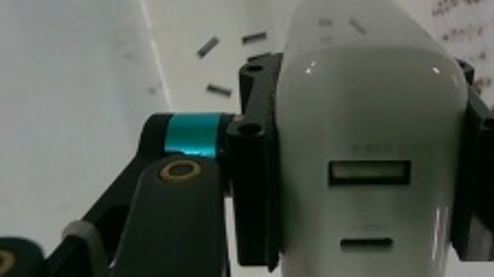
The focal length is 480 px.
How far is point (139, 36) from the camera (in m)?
0.17
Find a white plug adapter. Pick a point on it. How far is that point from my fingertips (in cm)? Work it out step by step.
Where the fingertips would meet: pixel (342, 121), depth ≈ 11.2 cm
White plug adapter: pixel (372, 91), depth ≈ 8.0 cm
Forward = object depth - fingertip depth = 8.0 - 11.2 = -3.2 cm
Right of the fingertips ≈ 0.2 cm
Down from the fingertips ≈ -0.7 cm
Straight-line distance = √(forward² + right² + down²) = √((-3.2)² + 0.2² + (-0.7)²) = 3.3 cm
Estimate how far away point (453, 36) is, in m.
0.18
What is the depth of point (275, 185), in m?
0.09
